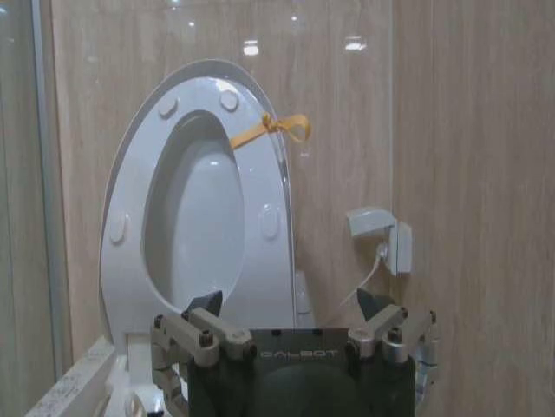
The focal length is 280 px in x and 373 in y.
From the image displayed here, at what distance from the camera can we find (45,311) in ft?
2.775

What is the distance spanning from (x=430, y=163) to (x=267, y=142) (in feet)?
1.117

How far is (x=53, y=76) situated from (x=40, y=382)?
27.96 inches

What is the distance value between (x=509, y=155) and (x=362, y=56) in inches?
22.21

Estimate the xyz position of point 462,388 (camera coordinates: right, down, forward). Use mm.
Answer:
(290, 208, 451)

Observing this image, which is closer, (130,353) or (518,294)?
(518,294)

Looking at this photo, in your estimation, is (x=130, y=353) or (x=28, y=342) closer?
(x=130, y=353)

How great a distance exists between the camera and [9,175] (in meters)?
0.760

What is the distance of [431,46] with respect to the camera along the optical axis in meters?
0.577

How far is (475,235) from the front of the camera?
0.426m

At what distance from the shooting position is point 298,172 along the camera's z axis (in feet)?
2.831

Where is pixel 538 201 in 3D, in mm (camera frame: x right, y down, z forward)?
(283, -12, 310)

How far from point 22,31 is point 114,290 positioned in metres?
0.712

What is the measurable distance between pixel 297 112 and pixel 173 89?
15.38 inches

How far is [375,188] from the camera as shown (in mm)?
852

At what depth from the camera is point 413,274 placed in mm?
682

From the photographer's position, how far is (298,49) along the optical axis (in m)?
0.845

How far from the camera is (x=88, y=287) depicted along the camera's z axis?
0.857 meters

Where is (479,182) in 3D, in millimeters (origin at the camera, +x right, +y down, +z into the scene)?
(293, -38, 417)

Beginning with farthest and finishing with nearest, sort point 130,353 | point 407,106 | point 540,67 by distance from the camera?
1. point 407,106
2. point 130,353
3. point 540,67

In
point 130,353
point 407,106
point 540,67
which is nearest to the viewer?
point 540,67

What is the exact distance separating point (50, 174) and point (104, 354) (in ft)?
1.887

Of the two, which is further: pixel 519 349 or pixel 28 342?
pixel 28 342
